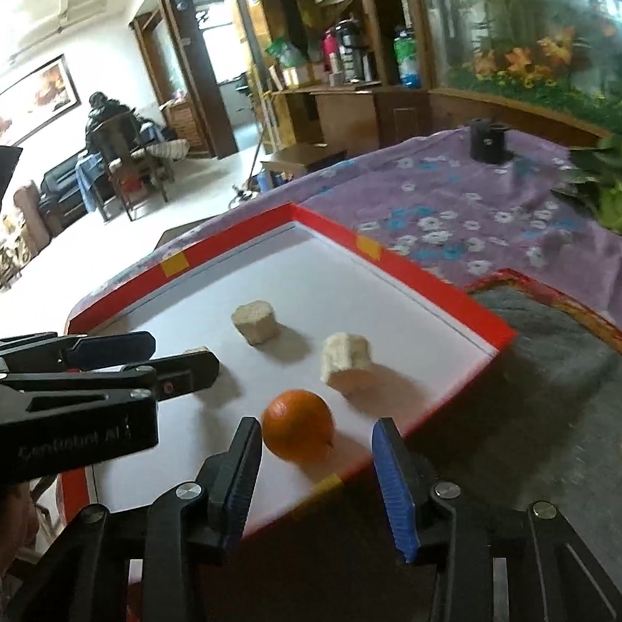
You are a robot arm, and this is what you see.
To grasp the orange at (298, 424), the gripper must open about 36 mm.
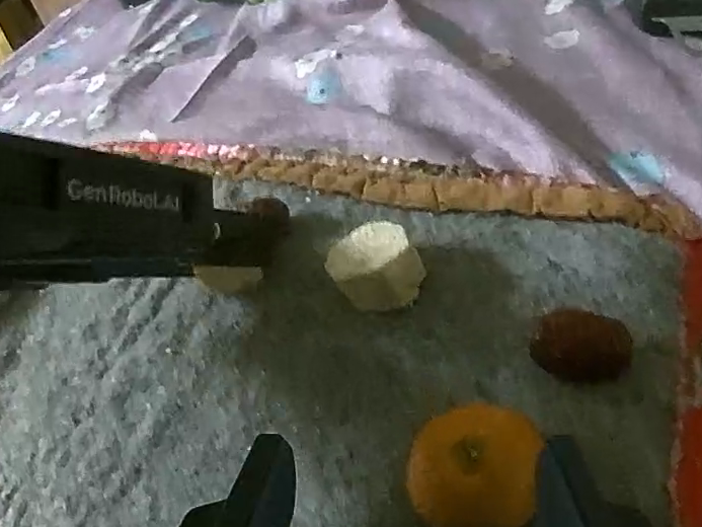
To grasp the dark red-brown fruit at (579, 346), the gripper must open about 20 mm.
